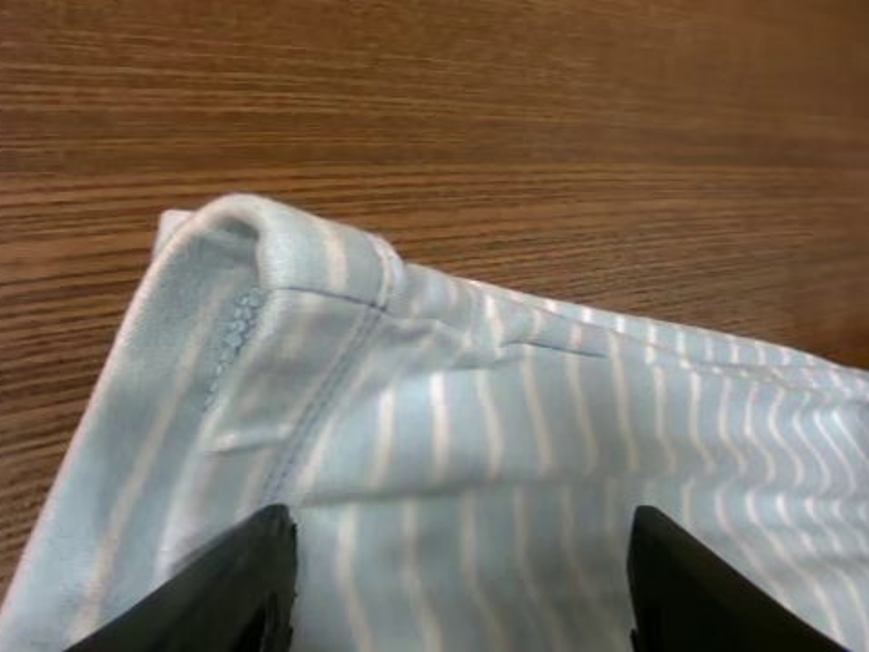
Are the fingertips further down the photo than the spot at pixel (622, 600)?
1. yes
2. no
2. no
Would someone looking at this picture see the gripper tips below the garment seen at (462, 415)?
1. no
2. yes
2. yes
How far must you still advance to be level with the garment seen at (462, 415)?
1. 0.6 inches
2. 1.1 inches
2. 1.1 inches
